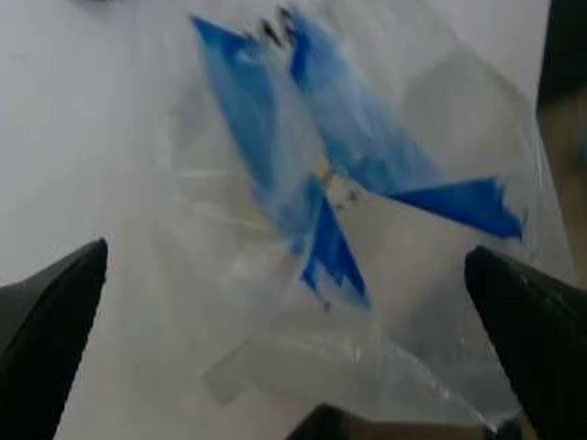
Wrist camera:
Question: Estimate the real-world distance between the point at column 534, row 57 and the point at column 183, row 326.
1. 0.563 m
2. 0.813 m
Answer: 1

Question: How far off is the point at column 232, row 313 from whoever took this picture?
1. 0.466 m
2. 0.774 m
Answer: 1

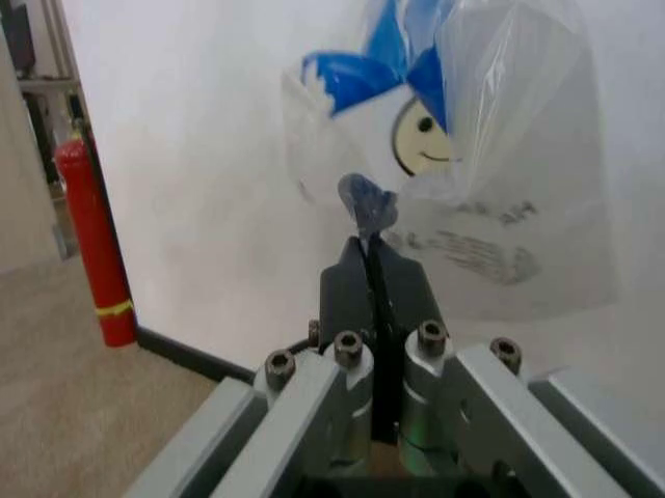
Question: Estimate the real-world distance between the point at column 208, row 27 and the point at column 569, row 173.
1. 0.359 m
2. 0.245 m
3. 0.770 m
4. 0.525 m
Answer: 4

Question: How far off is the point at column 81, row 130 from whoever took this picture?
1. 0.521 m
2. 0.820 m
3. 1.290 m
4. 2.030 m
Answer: 2

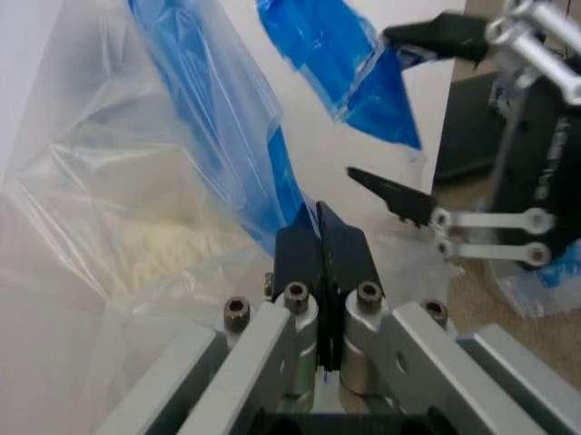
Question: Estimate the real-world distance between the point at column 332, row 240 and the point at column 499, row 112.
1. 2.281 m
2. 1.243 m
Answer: 2

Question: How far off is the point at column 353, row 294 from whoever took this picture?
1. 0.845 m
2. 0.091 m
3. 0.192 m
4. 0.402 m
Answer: 2

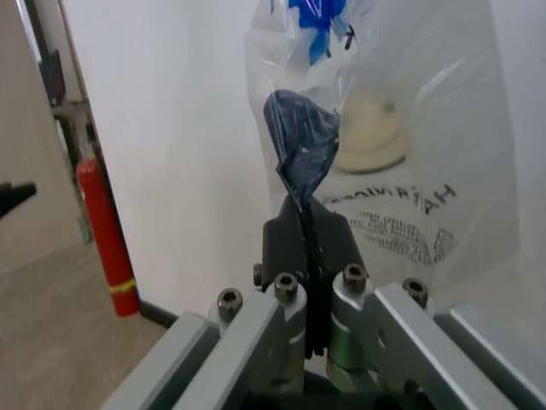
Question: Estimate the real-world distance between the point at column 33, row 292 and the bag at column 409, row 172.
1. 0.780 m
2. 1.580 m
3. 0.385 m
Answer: 2

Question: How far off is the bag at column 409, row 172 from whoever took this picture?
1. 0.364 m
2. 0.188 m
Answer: 1

